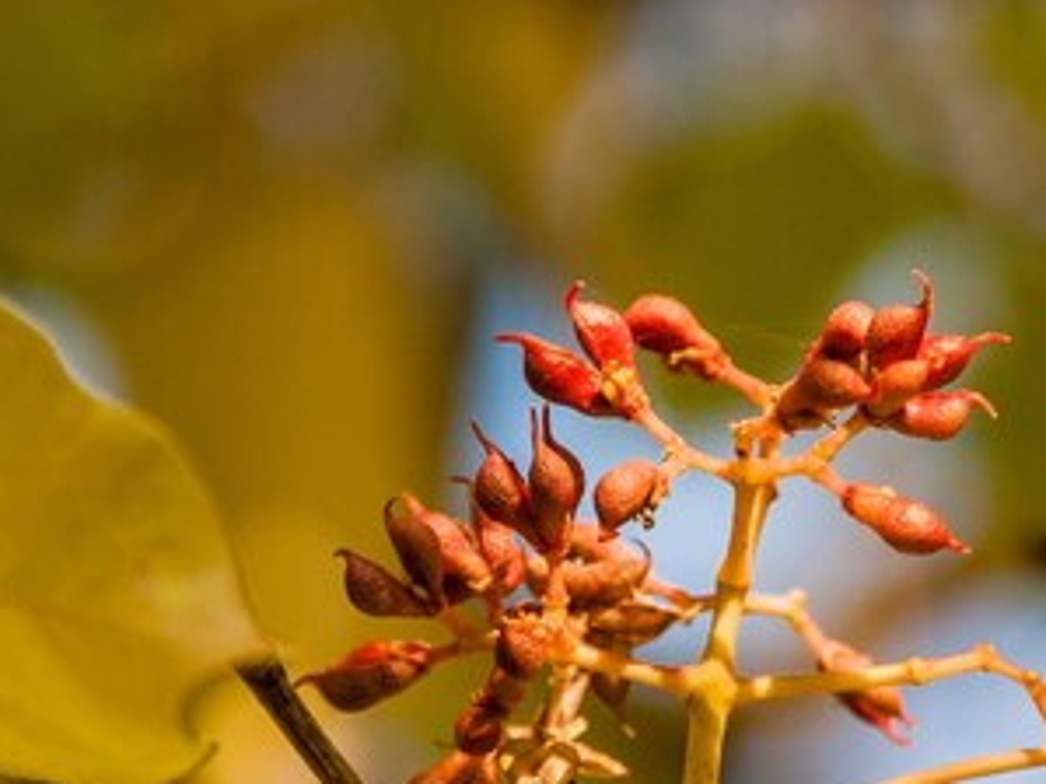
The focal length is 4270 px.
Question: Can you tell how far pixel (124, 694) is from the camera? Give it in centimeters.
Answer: 32.8

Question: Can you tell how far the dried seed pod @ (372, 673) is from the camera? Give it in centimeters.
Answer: 39.7

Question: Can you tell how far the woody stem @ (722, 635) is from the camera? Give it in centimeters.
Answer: 37.8

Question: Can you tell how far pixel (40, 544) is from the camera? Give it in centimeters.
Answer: 32.6

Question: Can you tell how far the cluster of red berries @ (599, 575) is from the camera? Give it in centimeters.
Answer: 39.2

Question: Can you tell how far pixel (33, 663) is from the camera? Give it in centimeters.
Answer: 33.0

